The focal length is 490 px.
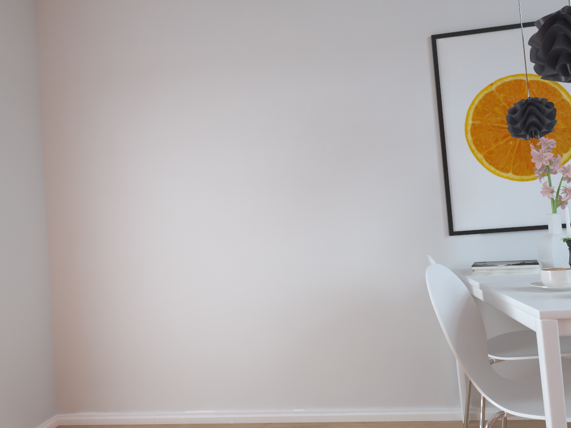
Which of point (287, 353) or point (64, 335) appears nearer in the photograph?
point (287, 353)

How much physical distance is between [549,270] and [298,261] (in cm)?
133

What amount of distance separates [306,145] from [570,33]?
1309mm

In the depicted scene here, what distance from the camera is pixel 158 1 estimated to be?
2.86m

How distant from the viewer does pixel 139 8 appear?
287 centimetres

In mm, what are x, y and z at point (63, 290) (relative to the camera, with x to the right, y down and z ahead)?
(-1212, 478, 2896)

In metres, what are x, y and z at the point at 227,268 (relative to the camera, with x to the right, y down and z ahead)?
(-0.24, 0.34, 2.74)

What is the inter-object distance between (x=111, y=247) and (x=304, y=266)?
1.12 metres

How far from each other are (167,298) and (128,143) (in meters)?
0.92

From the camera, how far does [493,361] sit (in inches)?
79.6

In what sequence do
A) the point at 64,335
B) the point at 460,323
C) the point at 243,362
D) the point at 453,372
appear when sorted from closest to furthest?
the point at 460,323 < the point at 453,372 < the point at 243,362 < the point at 64,335

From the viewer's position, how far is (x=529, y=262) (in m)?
2.08

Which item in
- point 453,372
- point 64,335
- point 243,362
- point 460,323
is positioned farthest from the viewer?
point 64,335

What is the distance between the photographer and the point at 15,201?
8.78 ft

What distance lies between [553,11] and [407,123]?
2.97 ft

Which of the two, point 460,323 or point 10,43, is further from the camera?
point 10,43

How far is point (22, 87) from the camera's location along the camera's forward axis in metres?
2.80

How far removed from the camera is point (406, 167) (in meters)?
2.60

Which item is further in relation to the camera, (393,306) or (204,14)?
(204,14)

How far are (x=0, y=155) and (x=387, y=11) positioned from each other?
85.8 inches

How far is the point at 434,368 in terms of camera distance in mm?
2543

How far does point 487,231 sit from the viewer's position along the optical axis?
2508 mm

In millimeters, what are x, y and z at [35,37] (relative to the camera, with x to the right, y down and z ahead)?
(-1412, -1032, 2973)
